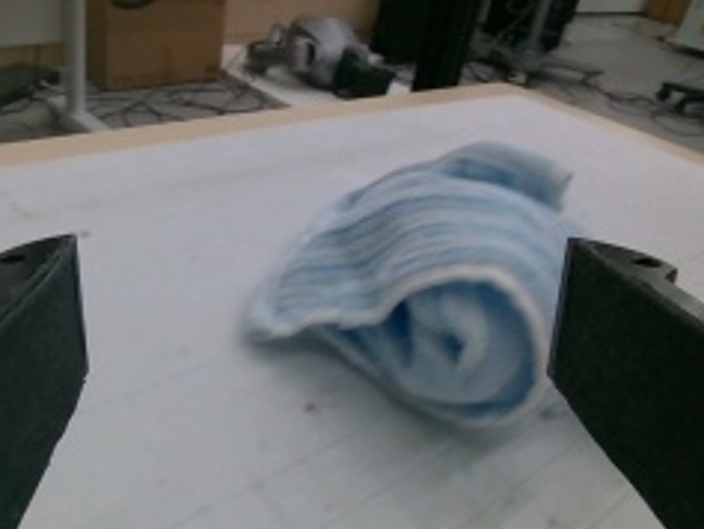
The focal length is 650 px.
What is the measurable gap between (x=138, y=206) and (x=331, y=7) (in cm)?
308.5

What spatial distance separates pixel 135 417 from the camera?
0.225 m

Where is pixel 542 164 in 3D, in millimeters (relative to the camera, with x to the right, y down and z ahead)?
(81, -43, 293)

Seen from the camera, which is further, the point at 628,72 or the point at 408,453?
the point at 628,72

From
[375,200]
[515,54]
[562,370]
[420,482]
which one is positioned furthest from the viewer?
[515,54]

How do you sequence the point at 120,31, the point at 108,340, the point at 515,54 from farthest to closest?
the point at 515,54 > the point at 120,31 > the point at 108,340

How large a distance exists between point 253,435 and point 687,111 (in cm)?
375.5

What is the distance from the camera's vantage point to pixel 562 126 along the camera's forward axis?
2.091ft

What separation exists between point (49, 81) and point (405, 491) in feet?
7.810

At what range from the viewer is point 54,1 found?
170.0cm

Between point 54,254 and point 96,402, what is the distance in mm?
154

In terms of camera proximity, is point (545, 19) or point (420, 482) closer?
point (420, 482)

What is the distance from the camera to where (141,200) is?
0.360 m

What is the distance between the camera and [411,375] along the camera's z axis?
246mm

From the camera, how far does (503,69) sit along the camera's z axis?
11.465ft

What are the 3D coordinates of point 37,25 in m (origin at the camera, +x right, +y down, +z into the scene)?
(-0.893, -0.682, 1.702)

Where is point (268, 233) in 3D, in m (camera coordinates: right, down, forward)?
(-0.047, -0.017, 0.355)

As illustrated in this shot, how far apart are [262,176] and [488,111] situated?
0.300 m

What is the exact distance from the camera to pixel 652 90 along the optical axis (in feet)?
11.896

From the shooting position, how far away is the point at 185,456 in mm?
216

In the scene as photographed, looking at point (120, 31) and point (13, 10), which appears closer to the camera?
point (13, 10)

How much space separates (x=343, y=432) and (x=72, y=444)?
0.096 meters

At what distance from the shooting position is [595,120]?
67.0 cm
